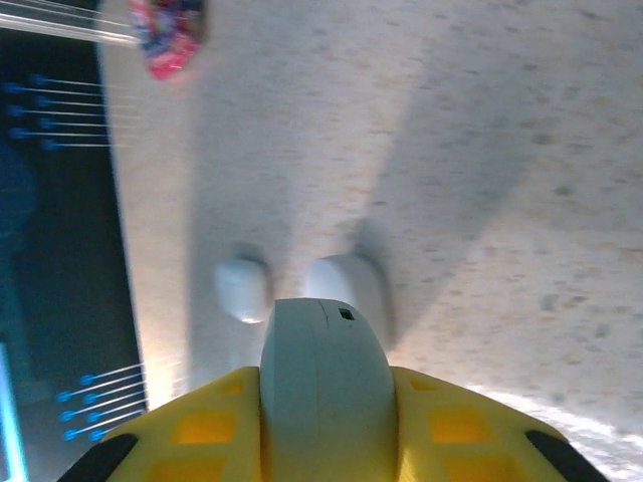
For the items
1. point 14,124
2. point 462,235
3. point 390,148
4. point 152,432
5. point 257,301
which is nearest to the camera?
point 152,432

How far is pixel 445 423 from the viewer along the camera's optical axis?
6.8cm

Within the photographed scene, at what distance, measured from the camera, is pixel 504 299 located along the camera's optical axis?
0.138m

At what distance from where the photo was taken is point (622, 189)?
0.350 feet

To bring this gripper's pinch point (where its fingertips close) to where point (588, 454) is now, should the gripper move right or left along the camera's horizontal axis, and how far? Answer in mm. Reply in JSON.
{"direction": "right", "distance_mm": 37}

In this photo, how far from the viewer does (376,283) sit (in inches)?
7.08

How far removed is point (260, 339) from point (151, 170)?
30.7 cm

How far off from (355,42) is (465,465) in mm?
177

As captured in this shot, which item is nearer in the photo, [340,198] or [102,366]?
[340,198]

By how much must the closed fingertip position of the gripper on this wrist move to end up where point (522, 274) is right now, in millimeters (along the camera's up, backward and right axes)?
(25, -39, 66)

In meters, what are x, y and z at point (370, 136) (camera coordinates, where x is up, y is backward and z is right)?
(0.050, -0.181, 0.022)

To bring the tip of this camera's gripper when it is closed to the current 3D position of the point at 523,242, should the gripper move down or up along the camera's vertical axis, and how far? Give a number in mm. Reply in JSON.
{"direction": "up", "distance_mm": 35}

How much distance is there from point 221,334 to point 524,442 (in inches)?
13.30

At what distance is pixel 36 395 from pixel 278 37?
757mm

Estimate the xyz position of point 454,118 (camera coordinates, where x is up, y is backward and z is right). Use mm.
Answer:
(47, -145, 49)

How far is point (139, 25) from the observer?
0.354m

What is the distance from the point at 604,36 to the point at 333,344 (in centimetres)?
11.0

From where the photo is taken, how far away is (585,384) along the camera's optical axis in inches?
4.74

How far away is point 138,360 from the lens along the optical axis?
779 millimetres

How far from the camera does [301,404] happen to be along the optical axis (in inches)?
2.91

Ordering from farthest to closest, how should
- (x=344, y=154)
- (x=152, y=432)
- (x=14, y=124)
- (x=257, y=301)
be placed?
1. (x=14, y=124)
2. (x=257, y=301)
3. (x=344, y=154)
4. (x=152, y=432)

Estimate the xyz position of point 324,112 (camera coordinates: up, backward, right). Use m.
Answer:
(0.069, -0.205, 0.001)

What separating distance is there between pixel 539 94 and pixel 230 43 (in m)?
0.228

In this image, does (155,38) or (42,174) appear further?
(42,174)

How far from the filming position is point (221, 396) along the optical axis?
0.077 m

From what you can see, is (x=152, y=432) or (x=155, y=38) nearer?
(x=152, y=432)

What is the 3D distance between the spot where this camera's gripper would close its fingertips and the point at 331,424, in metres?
0.020
